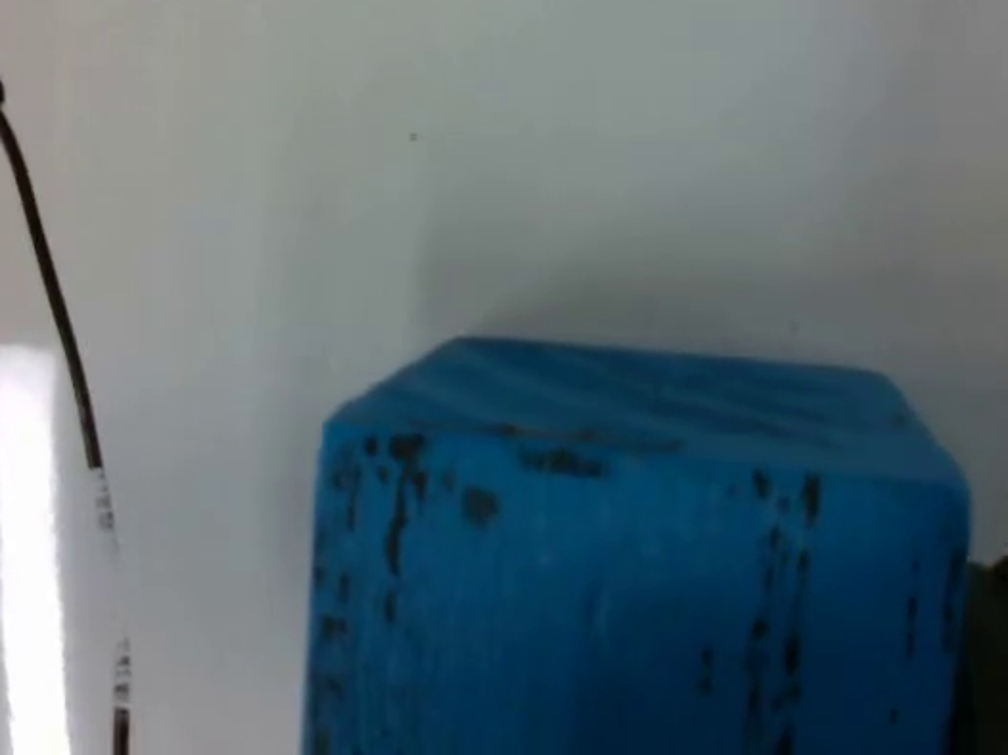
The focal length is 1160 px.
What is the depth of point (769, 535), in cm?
8.9
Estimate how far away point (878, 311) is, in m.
0.133
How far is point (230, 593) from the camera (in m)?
0.150
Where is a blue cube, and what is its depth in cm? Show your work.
Location: (633, 566)
Endpoints: (313, 547), (968, 547)
Apparent span = 968 - 313 = 655 px
True span ~ 5.1 cm
Distance = focal length * true span / apparent span = 1160 * 5.1 / 655 = 9.0 cm
